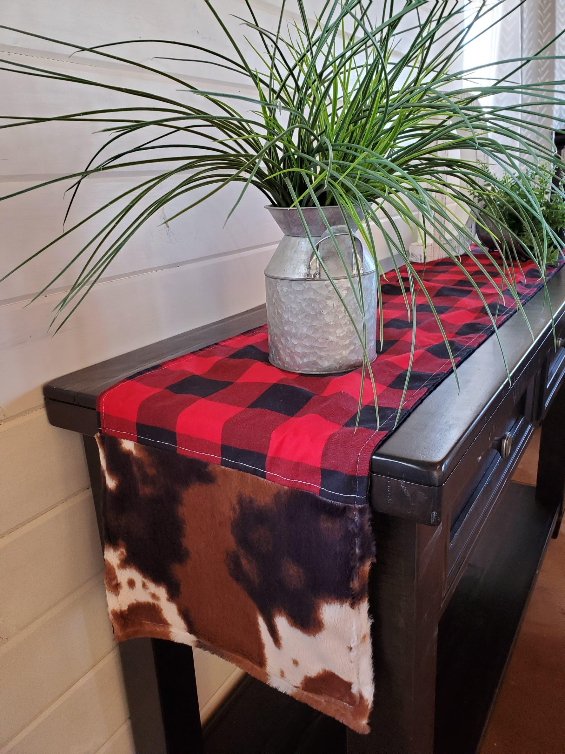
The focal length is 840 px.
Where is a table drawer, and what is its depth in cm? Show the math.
Pixel: (489, 476)
Opposite edges: (447, 590), (533, 379)
Apparent size = sqrt((533 - 447)^2 + (590 - 379)^2) = 228 px
True size: about 28.9 cm
Distance = focal length * true size / apparent size = 840 * 28.9 / 228 = 106.5 cm
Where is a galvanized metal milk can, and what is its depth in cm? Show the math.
Pixel: (315, 295)
Opposite edges: (313, 208), (322, 372)
Apparent size = sqrt((322 - 313)^2 + (372 - 208)^2) = 164 px
True size: about 19.7 cm
Distance = focal length * true size / apparent size = 840 * 19.7 / 164 = 100.9 cm
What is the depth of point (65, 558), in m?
1.142
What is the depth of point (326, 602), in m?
0.886
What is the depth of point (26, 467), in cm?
107.2
